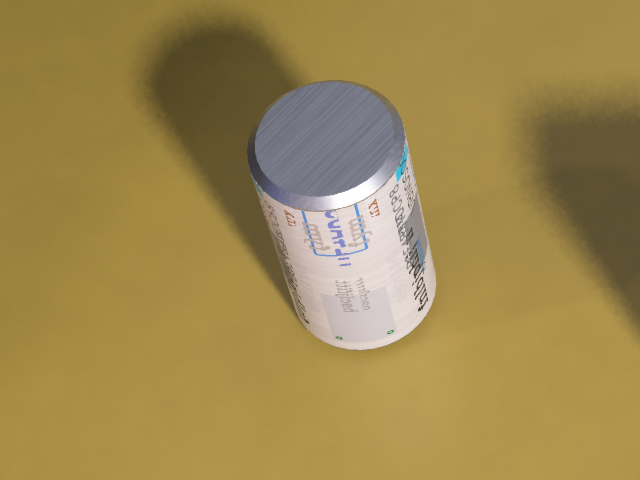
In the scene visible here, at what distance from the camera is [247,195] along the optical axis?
99.9cm

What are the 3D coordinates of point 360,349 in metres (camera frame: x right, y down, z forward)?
(0.018, 0.049, 0.936)

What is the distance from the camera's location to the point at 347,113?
33.96 inches

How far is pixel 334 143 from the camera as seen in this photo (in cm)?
85.5

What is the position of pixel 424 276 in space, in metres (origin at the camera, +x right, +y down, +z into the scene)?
(0.046, 0.016, 0.922)

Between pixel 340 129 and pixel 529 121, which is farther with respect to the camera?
pixel 529 121

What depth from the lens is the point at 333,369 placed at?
0.939m

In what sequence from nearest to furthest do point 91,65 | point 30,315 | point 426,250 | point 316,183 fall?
point 316,183 < point 426,250 < point 30,315 < point 91,65

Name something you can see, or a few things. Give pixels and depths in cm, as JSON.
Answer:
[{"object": "can", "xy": [344, 213], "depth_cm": 84.6}]

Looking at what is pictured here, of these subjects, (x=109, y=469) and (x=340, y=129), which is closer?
(x=340, y=129)

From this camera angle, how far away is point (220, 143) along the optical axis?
1.018 m

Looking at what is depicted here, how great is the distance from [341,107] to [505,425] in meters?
0.160

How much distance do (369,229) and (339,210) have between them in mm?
23

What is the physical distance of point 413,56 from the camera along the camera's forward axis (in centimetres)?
102.9

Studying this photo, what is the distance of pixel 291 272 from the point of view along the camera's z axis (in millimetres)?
903

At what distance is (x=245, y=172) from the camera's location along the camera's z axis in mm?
1007

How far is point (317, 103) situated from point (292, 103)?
0.011 meters

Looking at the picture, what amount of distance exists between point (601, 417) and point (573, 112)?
0.165m
